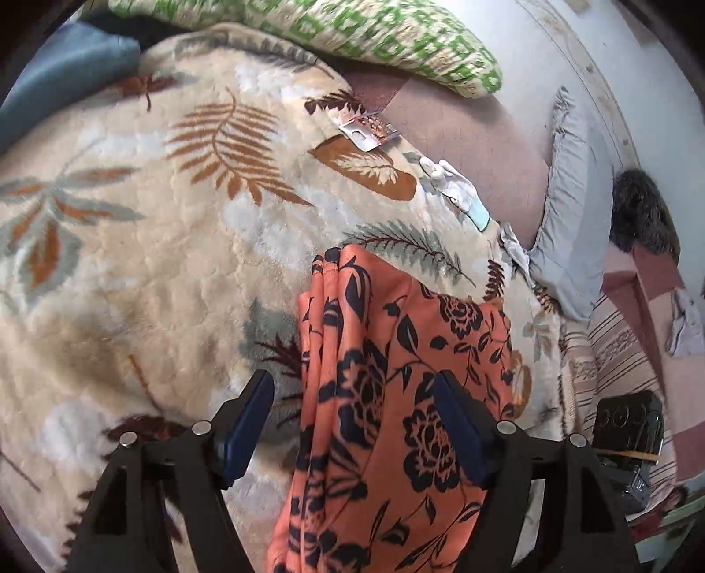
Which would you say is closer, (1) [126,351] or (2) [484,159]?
(1) [126,351]

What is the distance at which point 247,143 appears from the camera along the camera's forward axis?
21.6 cm

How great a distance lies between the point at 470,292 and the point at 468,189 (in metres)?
0.222

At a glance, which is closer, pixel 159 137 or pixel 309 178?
pixel 159 137

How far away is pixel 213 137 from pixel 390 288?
0.698 feet

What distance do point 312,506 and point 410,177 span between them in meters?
0.396

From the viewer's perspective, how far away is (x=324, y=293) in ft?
0.560

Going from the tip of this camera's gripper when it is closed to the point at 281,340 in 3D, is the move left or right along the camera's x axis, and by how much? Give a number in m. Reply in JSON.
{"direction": "left", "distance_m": 0.047}

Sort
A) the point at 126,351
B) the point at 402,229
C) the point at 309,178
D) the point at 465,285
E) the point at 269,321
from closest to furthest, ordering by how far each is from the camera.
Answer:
the point at 126,351 → the point at 269,321 → the point at 309,178 → the point at 402,229 → the point at 465,285

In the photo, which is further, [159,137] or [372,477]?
[159,137]

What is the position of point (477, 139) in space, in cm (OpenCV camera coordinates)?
(24.3, -31.6, 41.4)

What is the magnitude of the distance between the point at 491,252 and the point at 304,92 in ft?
1.375

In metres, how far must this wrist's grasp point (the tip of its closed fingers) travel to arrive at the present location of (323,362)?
0.022

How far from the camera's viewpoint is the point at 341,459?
0.377 feet

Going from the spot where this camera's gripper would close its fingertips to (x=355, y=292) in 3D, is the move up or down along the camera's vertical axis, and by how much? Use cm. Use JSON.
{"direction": "up", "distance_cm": 4.1}

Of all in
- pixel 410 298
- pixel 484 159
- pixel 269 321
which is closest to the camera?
pixel 269 321

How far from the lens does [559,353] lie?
21.52 inches

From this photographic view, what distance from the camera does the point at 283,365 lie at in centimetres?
17.2

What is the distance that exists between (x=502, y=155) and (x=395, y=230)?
0.370 meters

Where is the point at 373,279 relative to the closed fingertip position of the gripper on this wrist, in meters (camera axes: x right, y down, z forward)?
(0.014, -0.049, 0.038)

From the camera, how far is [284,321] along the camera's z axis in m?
0.183

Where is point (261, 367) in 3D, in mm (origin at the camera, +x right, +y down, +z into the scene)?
(-58, 41, 163)

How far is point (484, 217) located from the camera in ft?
1.486

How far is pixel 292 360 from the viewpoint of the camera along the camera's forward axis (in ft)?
0.583

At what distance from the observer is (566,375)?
52.5cm

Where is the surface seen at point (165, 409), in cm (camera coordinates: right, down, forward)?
(-10.2, 5.8, 11.4)

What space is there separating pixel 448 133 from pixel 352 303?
44.4 cm
